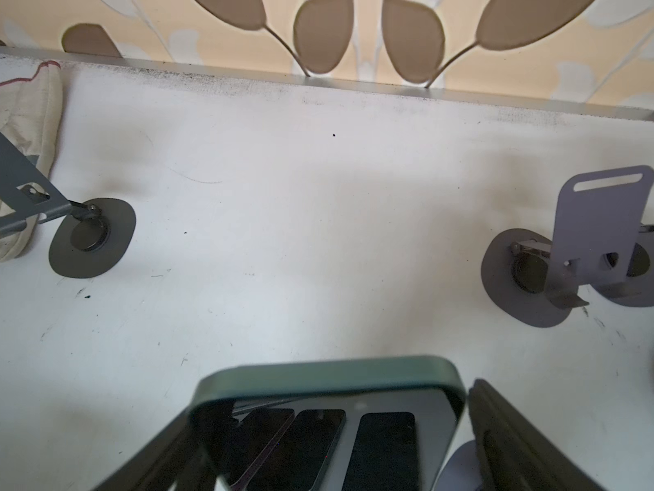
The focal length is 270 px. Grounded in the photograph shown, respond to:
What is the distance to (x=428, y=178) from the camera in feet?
0.950

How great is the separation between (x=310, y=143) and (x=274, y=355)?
216mm

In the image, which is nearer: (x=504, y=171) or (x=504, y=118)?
(x=504, y=171)

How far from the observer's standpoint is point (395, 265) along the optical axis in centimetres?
26.1

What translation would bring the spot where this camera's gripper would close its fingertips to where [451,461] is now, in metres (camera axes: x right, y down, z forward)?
(0.086, 0.103, 0.107)

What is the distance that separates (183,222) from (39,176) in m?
0.106

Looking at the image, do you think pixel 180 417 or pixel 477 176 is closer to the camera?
pixel 180 417

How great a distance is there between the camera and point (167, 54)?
1.279 ft

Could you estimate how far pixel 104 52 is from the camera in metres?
0.411

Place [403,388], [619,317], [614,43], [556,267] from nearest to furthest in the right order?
[403,388], [556,267], [619,317], [614,43]

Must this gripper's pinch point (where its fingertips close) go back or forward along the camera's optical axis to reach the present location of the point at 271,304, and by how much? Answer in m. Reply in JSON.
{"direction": "forward", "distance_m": 0.166}

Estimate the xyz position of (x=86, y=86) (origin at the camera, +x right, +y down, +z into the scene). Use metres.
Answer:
(-0.317, -0.197, 0.388)

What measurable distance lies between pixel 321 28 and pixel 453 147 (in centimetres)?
19.9

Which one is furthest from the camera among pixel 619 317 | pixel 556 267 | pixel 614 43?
pixel 614 43

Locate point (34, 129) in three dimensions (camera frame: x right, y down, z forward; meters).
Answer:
(-0.339, -0.126, 0.345)

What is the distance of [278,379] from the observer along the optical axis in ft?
0.217

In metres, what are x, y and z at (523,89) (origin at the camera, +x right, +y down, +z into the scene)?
(0.243, -0.179, 0.319)

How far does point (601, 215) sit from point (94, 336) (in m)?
0.413

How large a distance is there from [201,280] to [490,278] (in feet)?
0.903

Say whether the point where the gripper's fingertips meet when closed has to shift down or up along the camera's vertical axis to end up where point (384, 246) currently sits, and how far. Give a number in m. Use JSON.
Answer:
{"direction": "up", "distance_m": 0.048}

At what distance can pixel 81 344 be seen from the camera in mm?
268

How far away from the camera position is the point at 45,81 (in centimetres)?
36.1

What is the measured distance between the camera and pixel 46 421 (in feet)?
0.816

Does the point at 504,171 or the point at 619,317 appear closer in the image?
the point at 619,317

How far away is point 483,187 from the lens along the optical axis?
27.9 centimetres

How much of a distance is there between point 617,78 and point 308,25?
1.167 ft

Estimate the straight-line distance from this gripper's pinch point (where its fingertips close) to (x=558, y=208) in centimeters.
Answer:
17.0
